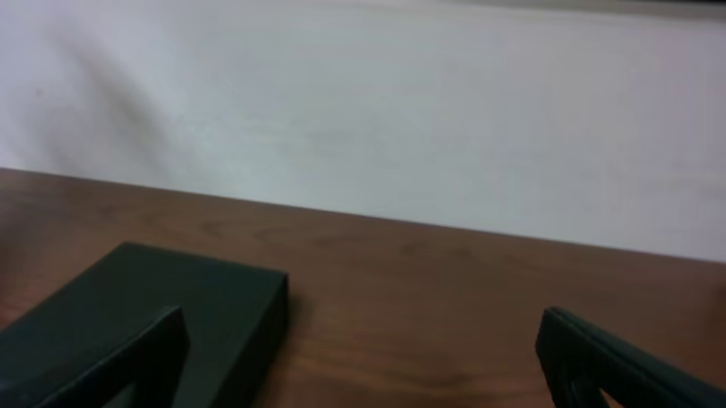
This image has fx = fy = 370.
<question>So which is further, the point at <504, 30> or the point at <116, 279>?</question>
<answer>The point at <504, 30></answer>
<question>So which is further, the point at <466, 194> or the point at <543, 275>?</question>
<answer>The point at <466, 194></answer>
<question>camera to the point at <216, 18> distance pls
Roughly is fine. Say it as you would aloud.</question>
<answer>Fifty-six centimetres</answer>
